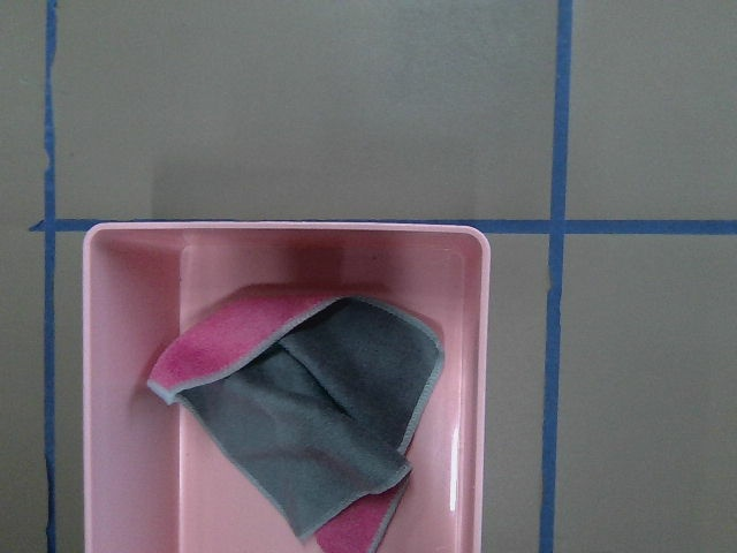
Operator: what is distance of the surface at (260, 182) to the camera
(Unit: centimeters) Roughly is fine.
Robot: About 42 centimeters from the camera.
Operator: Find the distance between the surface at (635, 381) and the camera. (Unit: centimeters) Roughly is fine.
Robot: Close to 38 centimeters.
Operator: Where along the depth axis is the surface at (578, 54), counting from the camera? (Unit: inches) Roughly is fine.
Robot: Somewhere near 15 inches.
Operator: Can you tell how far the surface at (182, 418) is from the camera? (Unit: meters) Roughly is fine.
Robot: I'd say 0.43 meters.
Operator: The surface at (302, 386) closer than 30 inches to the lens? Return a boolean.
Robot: True
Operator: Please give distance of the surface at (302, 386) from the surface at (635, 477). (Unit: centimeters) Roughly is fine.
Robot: Close to 25 centimeters.
